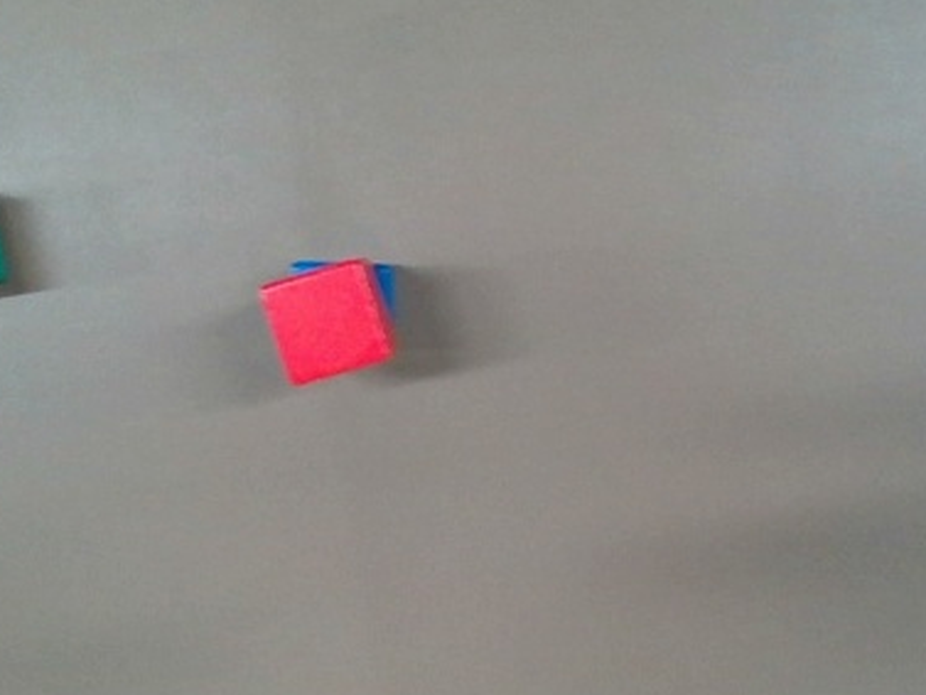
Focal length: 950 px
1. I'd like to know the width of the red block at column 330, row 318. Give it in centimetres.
My estimate is 5.5 cm.
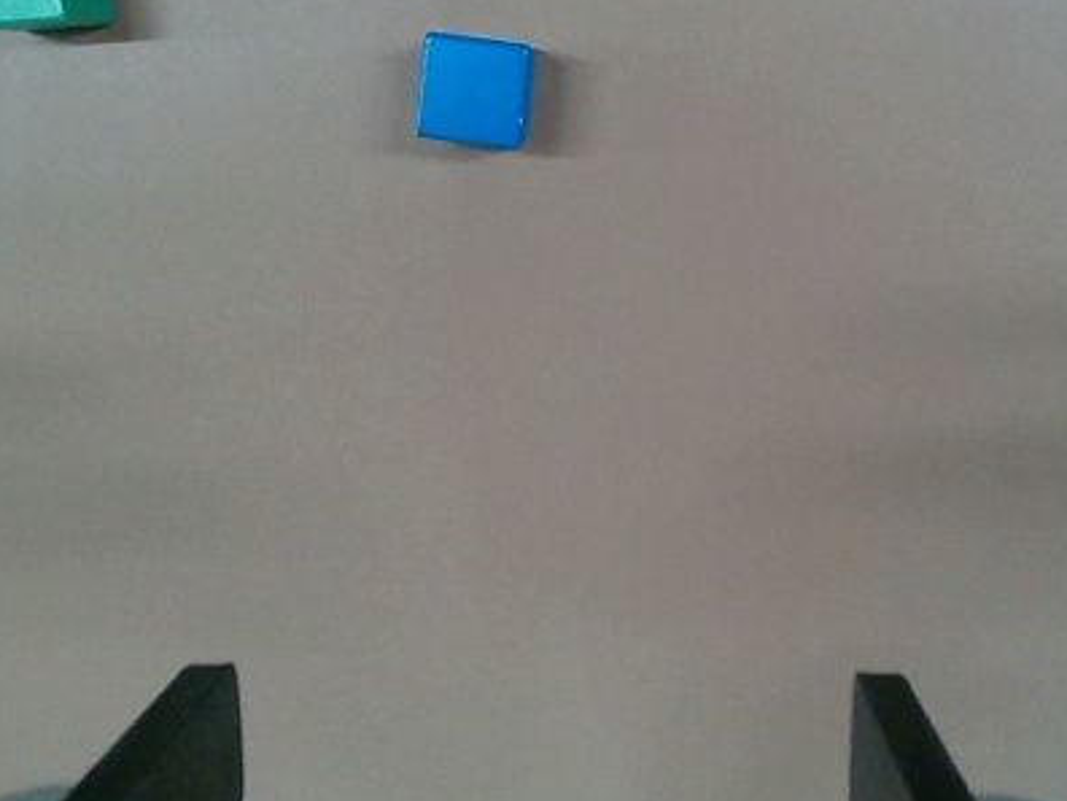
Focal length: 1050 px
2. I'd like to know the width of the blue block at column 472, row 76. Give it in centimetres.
My estimate is 5.2 cm.
